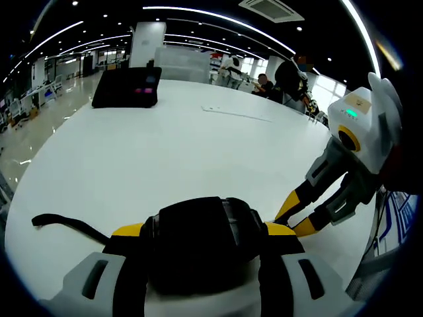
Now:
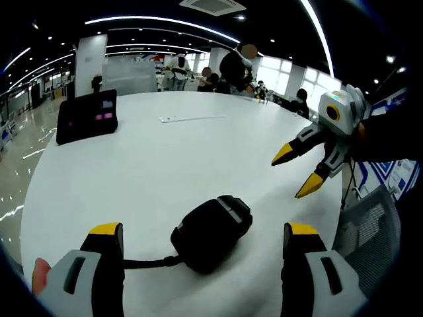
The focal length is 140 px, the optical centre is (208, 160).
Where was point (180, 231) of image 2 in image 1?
[156, 223]
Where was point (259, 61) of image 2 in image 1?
[315, 78]
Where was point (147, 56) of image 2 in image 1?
[205, 51]
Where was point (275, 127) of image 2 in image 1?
[320, 146]
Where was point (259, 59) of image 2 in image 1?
[315, 77]
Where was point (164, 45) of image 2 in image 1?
[223, 43]
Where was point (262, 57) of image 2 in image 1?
[318, 75]
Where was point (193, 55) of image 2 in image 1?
[252, 59]
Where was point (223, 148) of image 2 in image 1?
[260, 151]
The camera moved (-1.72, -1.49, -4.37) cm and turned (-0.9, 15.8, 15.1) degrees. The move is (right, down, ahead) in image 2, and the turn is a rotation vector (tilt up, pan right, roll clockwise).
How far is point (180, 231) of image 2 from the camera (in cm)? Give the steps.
Match in image 1: (156, 223)
Lens distortion: too large to triangulate
Estimated depth ≈ 11.0 cm
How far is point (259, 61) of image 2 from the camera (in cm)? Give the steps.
Match in image 1: (315, 78)
Lens distortion: too large to triangulate
Estimated depth ≈ 512.7 cm
